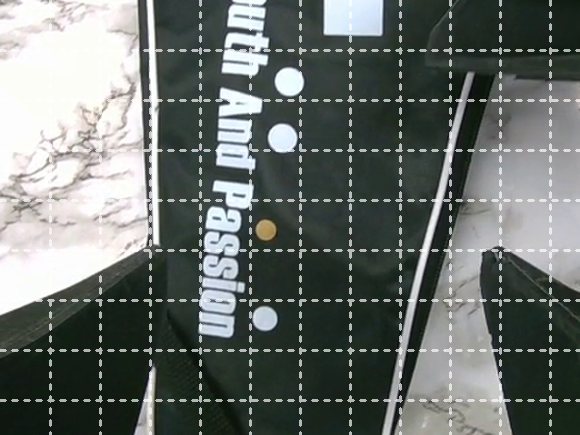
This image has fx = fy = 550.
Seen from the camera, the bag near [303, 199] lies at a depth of twenty-three centimetres.
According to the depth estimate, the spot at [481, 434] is twenty-five centimetres from the camera.
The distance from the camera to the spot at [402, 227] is twenty-three centimetres.
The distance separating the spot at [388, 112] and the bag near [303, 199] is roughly five centimetres.
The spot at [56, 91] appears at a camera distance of thirty centimetres.
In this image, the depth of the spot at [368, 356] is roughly twenty-three centimetres.
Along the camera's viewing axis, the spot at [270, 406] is twenty-four centimetres out.
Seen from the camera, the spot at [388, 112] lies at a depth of twenty-three centimetres.
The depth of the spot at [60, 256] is twenty-nine centimetres.
